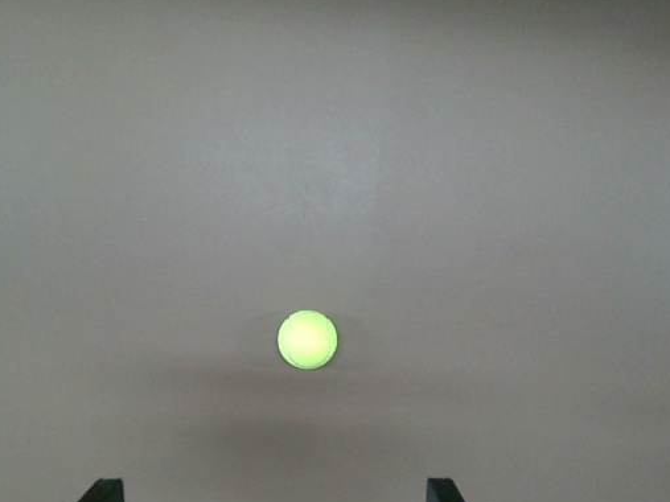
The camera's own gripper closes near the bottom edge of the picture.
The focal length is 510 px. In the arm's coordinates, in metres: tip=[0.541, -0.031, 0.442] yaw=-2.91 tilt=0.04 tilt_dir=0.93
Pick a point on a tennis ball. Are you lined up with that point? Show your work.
Tennis ball: pixel (307, 333)
Going straight down, the gripper lands at: (312, 303)
Offset right in the picture: about -0.005 m
Offset up in the picture: about -0.026 m
Picture right, in the arm's axes = (cos(yaw), sin(yaw)) = (cos(-2.91), sin(-2.91)) = (-0.973, -0.230)
Picture up, in the arm's axes = (-sin(yaw), cos(yaw)) = (0.230, -0.973)
Move = offset right * picture right + offset up * picture up = -0.005 * (-0.973, -0.230) + (-0.026) * (0.230, -0.973) = (-0.001, 0.026) m
Target = tip + move = (0.541, -0.031) + (-0.001, 0.026) = (0.540, -0.005) m
Distance to move = sqrt((-0.001)^2 + 0.026^2) = 0.026 m
Lined up (within 0.02 m)? 0.026 >= 0.02, so no
